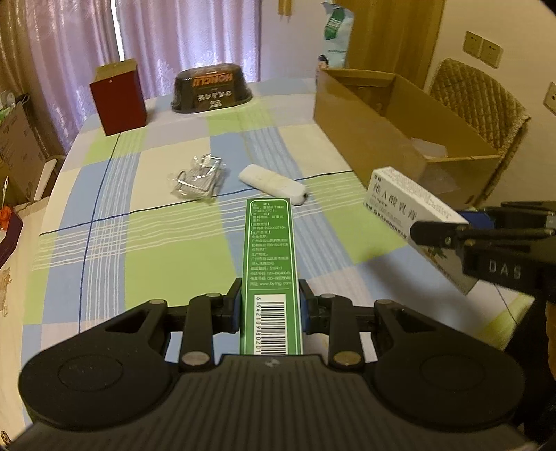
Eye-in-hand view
Give me the range from the camera to the checked tablecloth seen at <146, 249>. Report lengths in centimetres. -> 32.2 centimeters or so.
Distance from camera to the green box seen at <271, 256>: does it exceed 7 centimeters? Reply YES or NO. -> YES
Judge whether the white remote seen at <272, 180> lies more than 80 centimeters away from the camera. Reply YES or NO. -> NO
Which one is deeper in the image, pixel <407, 30> or pixel <338, 261>? -> It would be pixel <407, 30>.
what is distance of pixel <245, 75> to the camera
Report lengths in centimetres. -> Approximately 140.7 centimeters.
